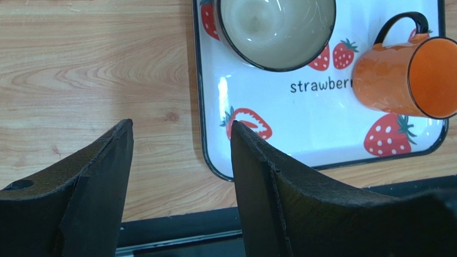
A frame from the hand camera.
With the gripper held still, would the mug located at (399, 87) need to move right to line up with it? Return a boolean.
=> false
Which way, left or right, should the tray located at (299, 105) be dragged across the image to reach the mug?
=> right
